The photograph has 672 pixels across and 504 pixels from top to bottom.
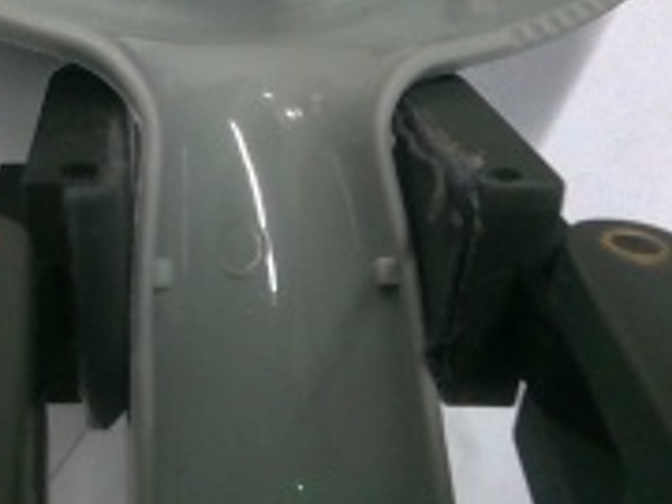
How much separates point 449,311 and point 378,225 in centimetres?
1.4

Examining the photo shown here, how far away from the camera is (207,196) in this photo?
0.310 feet

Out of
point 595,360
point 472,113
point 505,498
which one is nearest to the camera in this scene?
point 595,360

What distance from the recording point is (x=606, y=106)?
0.150 meters

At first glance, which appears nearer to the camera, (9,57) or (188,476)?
(188,476)

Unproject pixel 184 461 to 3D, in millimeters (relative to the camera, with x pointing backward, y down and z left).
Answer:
(-86, 22, 16)

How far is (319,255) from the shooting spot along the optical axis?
94 mm

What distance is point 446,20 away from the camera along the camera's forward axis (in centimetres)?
12.2

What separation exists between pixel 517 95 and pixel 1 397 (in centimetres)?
10.9

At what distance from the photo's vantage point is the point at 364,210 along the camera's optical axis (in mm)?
96

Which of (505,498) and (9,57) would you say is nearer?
(9,57)

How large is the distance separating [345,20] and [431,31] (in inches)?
0.50

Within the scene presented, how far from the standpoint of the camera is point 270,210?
95mm

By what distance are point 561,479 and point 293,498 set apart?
0.087 feet

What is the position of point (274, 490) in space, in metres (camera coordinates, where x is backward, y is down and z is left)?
(-0.087, 0.025, 0.007)

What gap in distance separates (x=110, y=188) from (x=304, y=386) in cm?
3.1

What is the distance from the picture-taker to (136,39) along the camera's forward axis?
10.6 centimetres

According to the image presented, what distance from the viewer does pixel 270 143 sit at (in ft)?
0.322

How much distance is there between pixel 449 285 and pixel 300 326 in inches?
0.67

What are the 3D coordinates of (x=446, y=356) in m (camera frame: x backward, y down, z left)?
(-0.091, 0.011, -0.011)

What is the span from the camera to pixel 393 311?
0.308ft

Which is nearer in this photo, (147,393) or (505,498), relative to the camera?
(147,393)

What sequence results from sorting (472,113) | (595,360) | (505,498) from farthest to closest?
(505,498), (472,113), (595,360)
